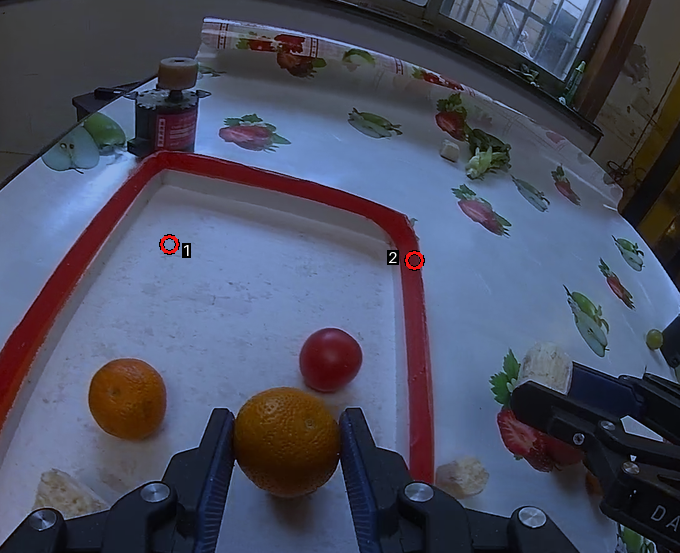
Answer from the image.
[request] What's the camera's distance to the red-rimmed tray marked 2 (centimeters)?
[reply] 26.6cm
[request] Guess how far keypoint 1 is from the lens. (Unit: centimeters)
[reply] 23.8cm
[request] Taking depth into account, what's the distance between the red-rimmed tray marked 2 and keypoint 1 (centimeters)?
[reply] 16.7cm
